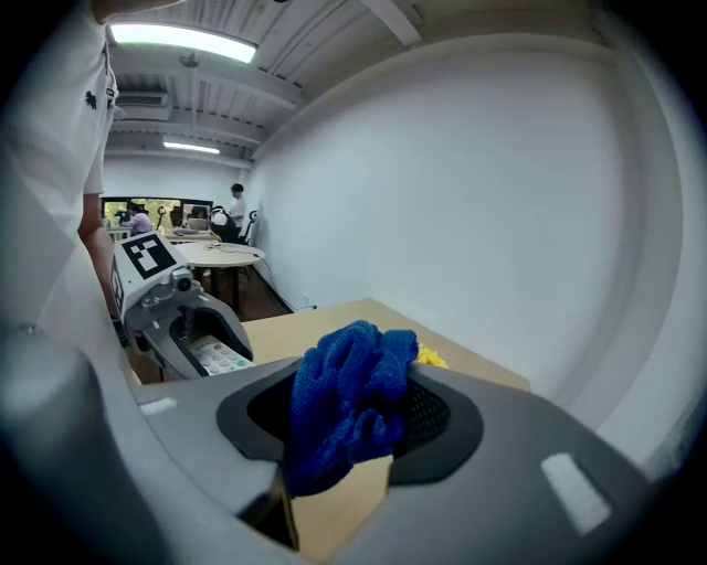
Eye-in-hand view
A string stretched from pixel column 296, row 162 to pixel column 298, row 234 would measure 3.0 ft.
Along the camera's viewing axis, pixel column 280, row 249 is 6.6 ft out.
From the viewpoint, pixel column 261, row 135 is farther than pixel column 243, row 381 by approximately 8.2 ft.
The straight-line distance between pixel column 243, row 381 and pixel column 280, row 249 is 7.2 ft.
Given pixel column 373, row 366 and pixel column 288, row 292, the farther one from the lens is pixel column 288, row 292.
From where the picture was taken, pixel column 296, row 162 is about 5.5 ft away.
